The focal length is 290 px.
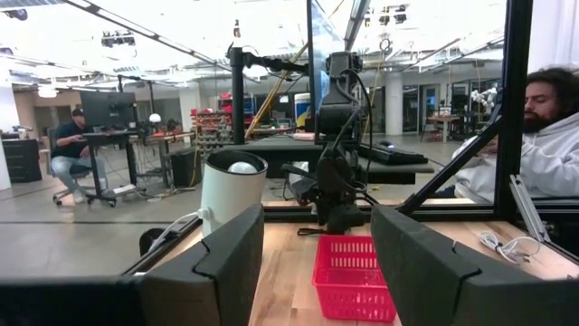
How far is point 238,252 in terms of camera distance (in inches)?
2.78

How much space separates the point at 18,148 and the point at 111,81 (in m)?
1.68

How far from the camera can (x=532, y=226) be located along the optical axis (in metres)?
0.58

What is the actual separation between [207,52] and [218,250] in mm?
4833

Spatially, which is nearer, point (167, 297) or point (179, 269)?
point (167, 297)

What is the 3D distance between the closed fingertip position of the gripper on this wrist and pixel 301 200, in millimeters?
457

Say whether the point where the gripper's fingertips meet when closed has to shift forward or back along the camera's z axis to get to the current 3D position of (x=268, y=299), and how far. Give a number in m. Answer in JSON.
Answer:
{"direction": "forward", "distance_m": 0.313}

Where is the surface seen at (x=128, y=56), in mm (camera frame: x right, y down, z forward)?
(-2504, -1676, 4460)

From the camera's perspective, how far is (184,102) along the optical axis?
4761 millimetres

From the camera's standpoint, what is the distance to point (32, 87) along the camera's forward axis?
14.641ft

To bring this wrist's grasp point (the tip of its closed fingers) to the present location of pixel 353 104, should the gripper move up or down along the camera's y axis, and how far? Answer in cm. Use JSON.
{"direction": "up", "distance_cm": 13.2}

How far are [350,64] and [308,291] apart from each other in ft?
1.56

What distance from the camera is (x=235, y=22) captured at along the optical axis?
4.17 m

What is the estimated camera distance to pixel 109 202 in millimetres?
3814

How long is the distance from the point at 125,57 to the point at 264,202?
4725mm

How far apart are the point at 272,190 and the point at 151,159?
2.01 metres

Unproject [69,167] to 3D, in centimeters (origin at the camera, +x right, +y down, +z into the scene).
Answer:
(-270.9, 2.5, 352.7)

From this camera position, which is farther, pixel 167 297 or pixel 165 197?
pixel 165 197

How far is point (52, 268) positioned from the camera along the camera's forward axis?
2.24 metres

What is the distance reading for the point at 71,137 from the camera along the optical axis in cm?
343.5

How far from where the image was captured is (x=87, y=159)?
144.14 inches

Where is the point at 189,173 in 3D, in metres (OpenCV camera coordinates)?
(-1.457, 0.107, 4.162)

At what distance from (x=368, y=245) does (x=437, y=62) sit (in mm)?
4622

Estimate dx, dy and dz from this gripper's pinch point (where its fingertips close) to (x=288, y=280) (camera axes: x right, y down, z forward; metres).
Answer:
(-0.017, 0.165, 0.362)

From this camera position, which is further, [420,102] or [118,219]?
[420,102]

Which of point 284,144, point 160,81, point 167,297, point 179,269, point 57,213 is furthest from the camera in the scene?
point 160,81

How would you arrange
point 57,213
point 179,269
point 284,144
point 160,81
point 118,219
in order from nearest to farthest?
1. point 179,269
2. point 284,144
3. point 118,219
4. point 57,213
5. point 160,81
